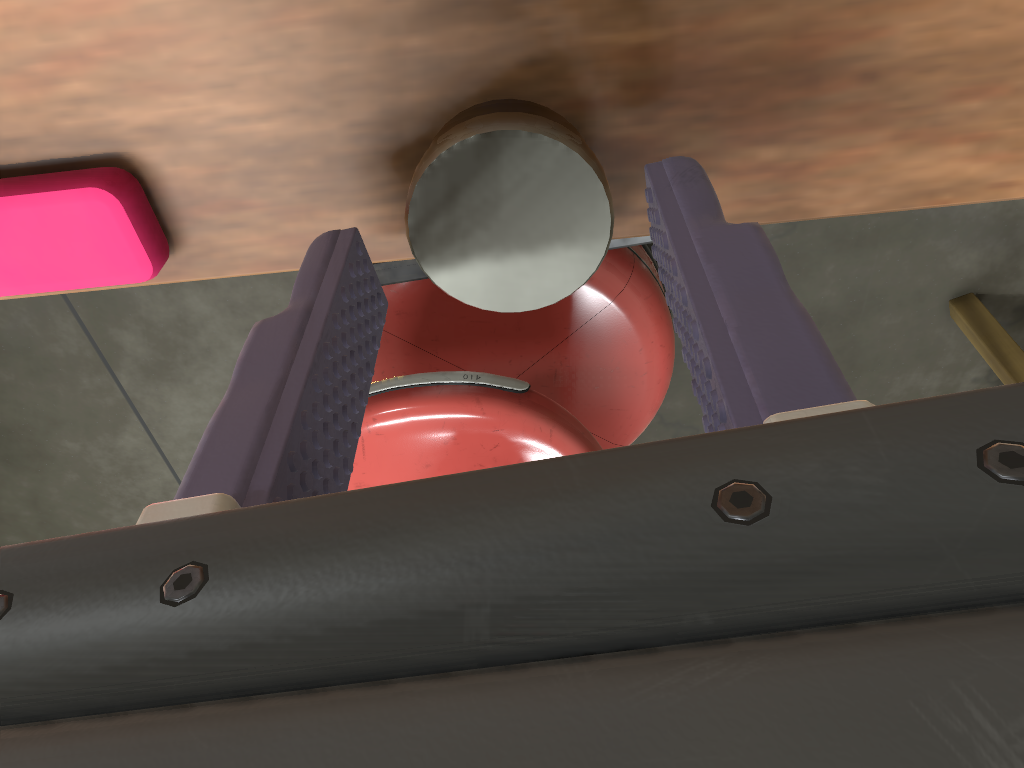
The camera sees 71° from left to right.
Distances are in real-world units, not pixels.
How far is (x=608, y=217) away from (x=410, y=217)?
4.1 centimetres

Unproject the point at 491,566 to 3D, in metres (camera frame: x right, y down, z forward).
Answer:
(-0.002, 0.015, 0.060)

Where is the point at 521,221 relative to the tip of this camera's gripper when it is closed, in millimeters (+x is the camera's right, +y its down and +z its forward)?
(3, -3, -1)

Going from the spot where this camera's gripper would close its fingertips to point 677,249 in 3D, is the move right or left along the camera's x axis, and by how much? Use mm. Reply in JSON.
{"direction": "right", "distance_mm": 27}

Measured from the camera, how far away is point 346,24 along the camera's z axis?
0.144 m

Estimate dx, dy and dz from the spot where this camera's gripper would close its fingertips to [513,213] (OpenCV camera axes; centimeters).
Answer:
(0.1, -0.5, -0.2)

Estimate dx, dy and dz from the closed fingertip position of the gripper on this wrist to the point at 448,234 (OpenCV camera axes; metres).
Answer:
(-0.012, -0.001, 0.001)

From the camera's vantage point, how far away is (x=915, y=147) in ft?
0.526

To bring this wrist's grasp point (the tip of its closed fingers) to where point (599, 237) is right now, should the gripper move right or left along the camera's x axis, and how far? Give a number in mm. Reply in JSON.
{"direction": "right", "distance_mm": 19}

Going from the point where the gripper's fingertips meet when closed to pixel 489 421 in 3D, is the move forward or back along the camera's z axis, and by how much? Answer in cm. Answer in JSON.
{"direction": "forward", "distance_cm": 48.2}

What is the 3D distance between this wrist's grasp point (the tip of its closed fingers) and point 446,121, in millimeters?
31

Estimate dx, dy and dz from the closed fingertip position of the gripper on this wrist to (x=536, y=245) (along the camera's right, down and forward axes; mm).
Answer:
(6, 1, 3)

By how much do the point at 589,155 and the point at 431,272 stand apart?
1.63 inches

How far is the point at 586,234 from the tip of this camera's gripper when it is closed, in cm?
1.7

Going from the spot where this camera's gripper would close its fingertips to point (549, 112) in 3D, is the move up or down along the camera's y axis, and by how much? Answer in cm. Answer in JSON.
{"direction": "up", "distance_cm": 2.7}

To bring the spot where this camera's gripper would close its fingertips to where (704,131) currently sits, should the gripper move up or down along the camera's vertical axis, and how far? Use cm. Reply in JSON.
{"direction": "up", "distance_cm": 2.5}

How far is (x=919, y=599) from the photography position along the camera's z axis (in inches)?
1.98

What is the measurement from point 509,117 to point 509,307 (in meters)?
0.042

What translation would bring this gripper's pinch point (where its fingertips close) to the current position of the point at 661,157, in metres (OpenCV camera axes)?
(0.034, -0.020, 0.012)

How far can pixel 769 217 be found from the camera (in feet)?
0.563
